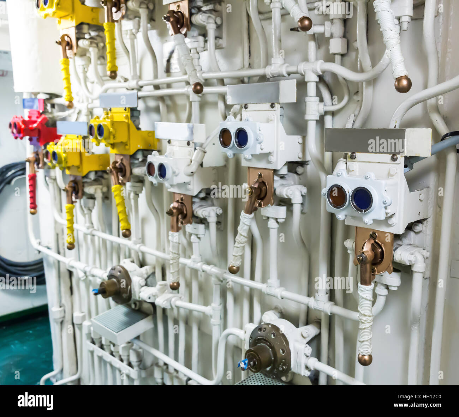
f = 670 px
the red rope-wrapped handle grip at (x=32, y=193)–the white rope-wrapped handle grip at (x=365, y=319) distance: 4.2 ft
estimated width of the brass fitting at (x=180, y=212): 0.2 ft
farther from viewpoint the grey metal cover at (x=365, y=140) vs the brass fitting at (x=180, y=212): the brass fitting
farther target (the yellow rope-wrapped handle grip at (x=110, y=49), the white rope-wrapped handle grip at (x=365, y=319)): the yellow rope-wrapped handle grip
the brass fitting at (x=180, y=212) major axis length: 0.3 ft
